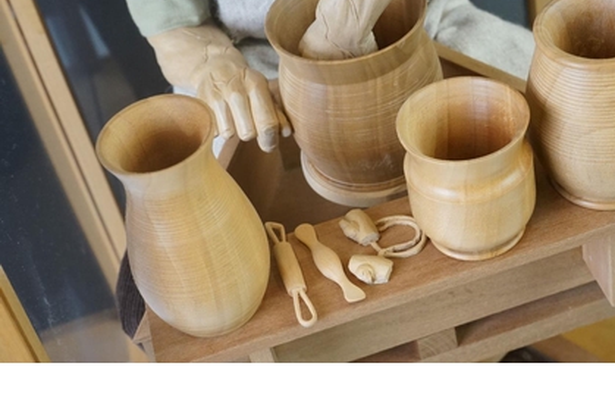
How much is the width of the clay shaping tool at column 329, row 263 in centimeters?
=> 1.1 centimeters
How much does the wooden modelling tool at column 291, row 274 measure along its longest side?
A) 2.8 centimeters B) 5.3 centimeters
=> B
How far does the ribbed wooden vase at column 185, row 218 extend at its longest?
A) 17.8 centimeters B) 10.7 centimeters
=> B
